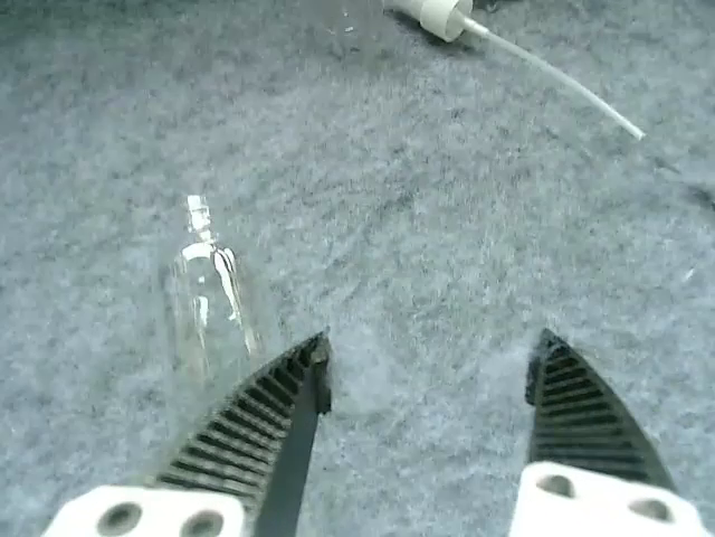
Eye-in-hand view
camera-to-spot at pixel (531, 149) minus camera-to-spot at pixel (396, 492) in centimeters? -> 5.3
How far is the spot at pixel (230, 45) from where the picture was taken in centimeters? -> 26.5
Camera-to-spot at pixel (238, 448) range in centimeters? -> 9.2
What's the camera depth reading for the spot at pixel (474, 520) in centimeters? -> 17.5
